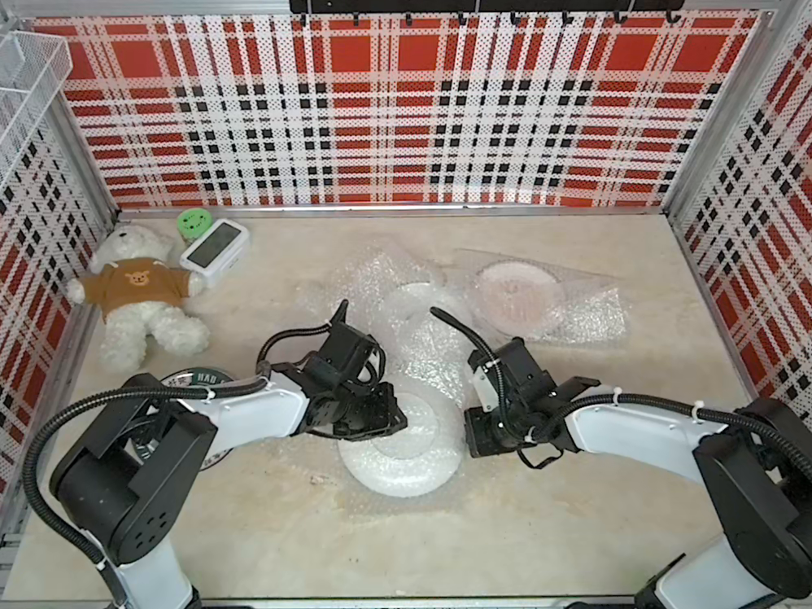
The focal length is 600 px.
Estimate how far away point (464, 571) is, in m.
0.81
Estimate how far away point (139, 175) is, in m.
1.21
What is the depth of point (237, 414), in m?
0.56
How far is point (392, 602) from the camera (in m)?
0.78
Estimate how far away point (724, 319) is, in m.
1.12
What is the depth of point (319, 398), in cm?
69.0
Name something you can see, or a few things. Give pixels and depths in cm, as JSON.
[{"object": "black hook rail", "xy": [460, 7], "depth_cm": 89.4}, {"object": "white green small device", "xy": [208, 256], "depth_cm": 110.0}, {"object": "beige teddy bear", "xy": [144, 294], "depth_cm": 103.0}, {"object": "pink plate in wrap", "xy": [519, 299], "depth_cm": 108.5}]
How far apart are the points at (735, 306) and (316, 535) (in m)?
0.83
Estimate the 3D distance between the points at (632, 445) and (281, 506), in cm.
50.6
